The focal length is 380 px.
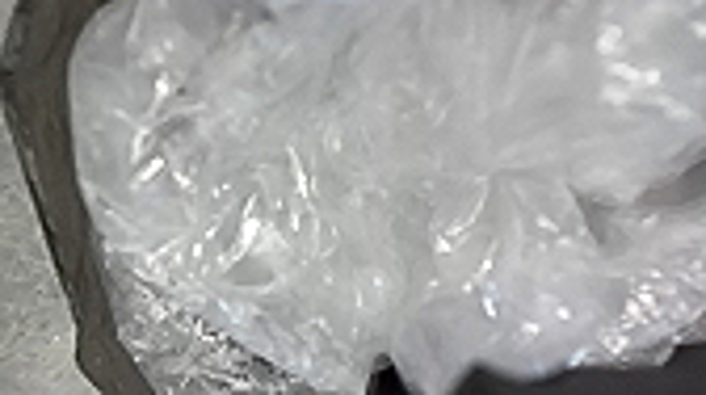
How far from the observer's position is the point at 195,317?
159 mm

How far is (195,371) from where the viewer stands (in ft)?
0.57

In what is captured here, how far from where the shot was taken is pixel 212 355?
6.70 inches

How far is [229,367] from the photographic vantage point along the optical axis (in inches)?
6.70

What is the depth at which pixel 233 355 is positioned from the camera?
0.17 m

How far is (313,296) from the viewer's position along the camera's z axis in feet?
0.45

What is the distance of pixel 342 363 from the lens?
139 mm

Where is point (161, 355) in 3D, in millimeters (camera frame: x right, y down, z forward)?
(-87, 72, 173)

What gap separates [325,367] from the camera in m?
0.14

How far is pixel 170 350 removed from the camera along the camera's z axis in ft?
0.56

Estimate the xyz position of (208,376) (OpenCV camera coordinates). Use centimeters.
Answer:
(-6.6, 8.1, 17.3)

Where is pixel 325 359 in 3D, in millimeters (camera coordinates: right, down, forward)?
(-10, 60, 141)
